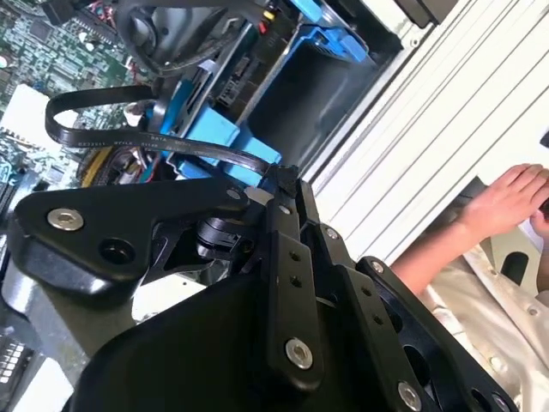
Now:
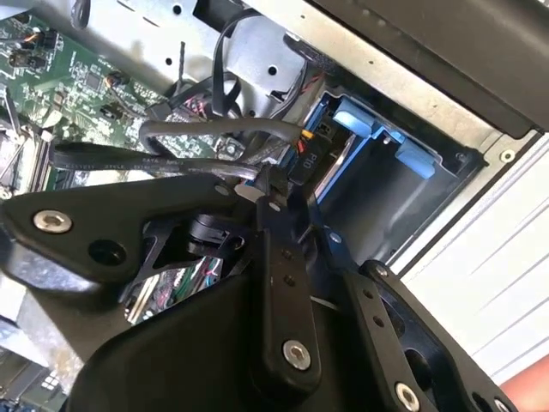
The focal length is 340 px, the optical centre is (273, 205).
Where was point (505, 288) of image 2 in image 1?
[377, 202]
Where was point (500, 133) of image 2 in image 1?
[412, 22]
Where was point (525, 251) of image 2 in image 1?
[390, 170]
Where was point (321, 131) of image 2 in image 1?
[278, 13]
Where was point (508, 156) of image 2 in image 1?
[415, 42]
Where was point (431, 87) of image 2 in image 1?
out of view
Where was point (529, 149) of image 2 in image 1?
[428, 37]
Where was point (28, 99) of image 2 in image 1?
out of view
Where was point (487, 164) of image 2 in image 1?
[403, 48]
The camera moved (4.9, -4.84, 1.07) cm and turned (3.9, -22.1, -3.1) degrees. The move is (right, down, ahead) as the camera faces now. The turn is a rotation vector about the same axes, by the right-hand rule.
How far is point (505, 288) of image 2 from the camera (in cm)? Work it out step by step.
In image 1: (377, 202)
Lens distortion: small
Without the rotation = (377, 202) rotated by (-3.9, 22.1, 3.1) degrees = (549, 239)
Disparity in y = 239 - 288 = -49 px
Pixels from centre = 239 - 205 = 34 px
Depth = (focal length * move down - pixels from centre * move ahead) / disparity = (340 * (-4.84) - 34 * 1.07) / (-49) = (-1645.6 - 36.38) / (-49) = -1681.98 / (-49) = 34.3 cm
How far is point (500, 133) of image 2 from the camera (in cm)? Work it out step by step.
In image 1: (412, 22)
Lens distortion: small
Without the rotation = (412, 22) rotated by (-3.9, 22.1, 3.1) degrees = (608, 17)
Disparity in y = 17 - 133 = -116 px
Pixels from centre = 17 - 205 = -188 px
Depth = (focal length * move down - pixels from centre * move ahead) / disparity = (340 * (-4.84) - (-188) * 1.07) / (-116) = (-1645.6 - (-201.16)) / (-116) = -1444.44 / (-116) = 12.5 cm
